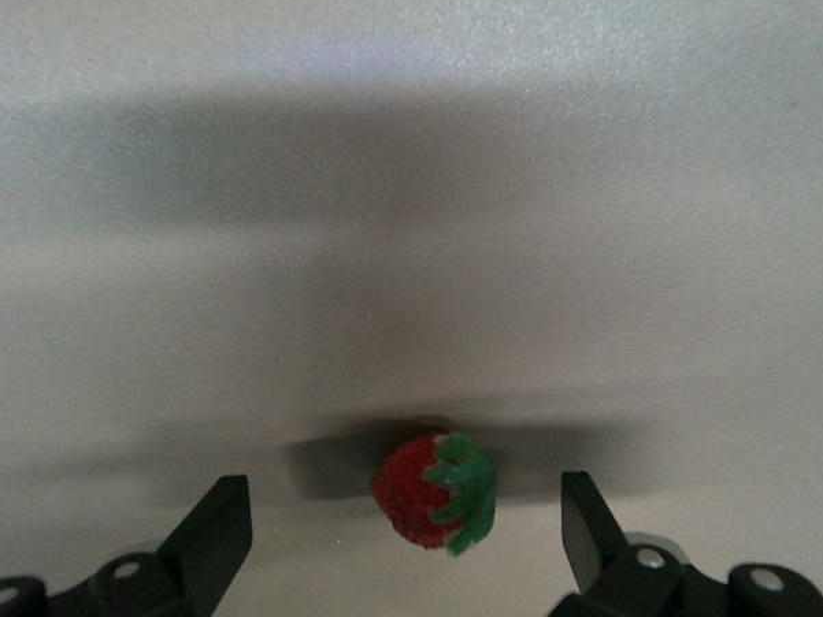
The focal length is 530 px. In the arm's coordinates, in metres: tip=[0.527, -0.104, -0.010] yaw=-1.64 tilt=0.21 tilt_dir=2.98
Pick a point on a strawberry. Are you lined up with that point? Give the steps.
Strawberry: at (426, 491)
Going straight down, the gripper lands at: (406, 483)
Offset right in the image ≈ 0.007 m
Offset up in the image ≈ 0.012 m
Image right, in the arm's axes = (cos(yaw), sin(yaw)) = (cos(-1.64), sin(-1.64)) = (-0.069, -0.998)
Image up, in the arm's axes = (-sin(yaw), cos(yaw)) = (0.998, -0.069)
Move = offset right * image right + offset up * image up = 0.007 * (-0.069, -0.998) + 0.012 * (0.998, -0.069) = (0.011, -0.008) m
Target = tip + move = (0.527, -0.104) + (0.011, -0.008) = (0.538, -0.112) m
Distance to move = sqrt(0.011^2 + (-0.008)^2) = 0.014 m
Lined up (within 0.02 m)? 0.014 < 0.02, so yes
